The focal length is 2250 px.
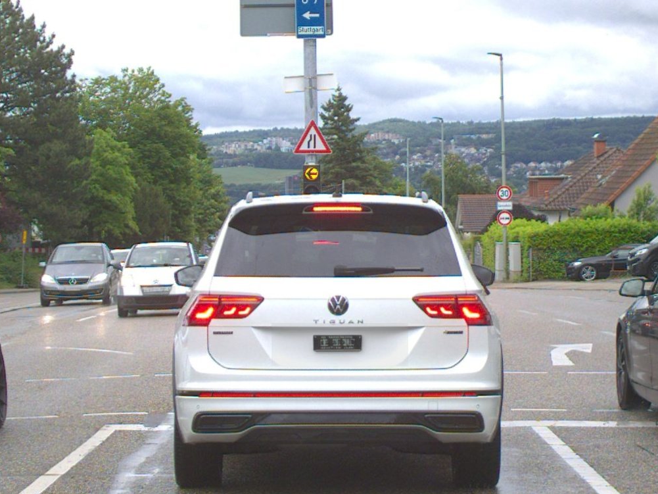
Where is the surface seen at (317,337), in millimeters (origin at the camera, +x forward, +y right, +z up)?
(11702, -63, -470)

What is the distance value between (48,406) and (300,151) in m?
29.1

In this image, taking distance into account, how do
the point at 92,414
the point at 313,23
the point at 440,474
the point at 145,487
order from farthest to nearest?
the point at 313,23
the point at 92,414
the point at 145,487
the point at 440,474

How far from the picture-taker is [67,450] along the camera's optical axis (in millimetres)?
15390

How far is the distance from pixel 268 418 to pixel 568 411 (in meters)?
7.13

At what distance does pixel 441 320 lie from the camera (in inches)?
461

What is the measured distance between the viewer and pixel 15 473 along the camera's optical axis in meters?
14.0

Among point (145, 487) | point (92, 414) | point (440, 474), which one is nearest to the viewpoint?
point (440, 474)

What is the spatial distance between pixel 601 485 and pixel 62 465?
3.52 meters

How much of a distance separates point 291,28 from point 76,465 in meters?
34.8

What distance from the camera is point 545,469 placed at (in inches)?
542

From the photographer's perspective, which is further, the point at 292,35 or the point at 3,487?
the point at 292,35

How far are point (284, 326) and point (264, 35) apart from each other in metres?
37.1

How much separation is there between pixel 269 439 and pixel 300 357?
45cm

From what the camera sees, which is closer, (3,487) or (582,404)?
(3,487)

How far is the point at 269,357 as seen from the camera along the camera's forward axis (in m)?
11.7

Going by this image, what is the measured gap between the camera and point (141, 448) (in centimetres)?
1516

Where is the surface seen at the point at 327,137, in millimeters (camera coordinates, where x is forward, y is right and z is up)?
(48161, -30, 2323)

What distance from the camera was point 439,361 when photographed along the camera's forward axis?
38.5 feet

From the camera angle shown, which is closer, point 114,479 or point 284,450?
point 284,450

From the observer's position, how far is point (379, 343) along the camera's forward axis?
38.6 ft

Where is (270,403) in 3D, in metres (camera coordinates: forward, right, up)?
(11.64, -0.30, -0.80)

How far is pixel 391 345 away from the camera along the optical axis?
11.7 metres
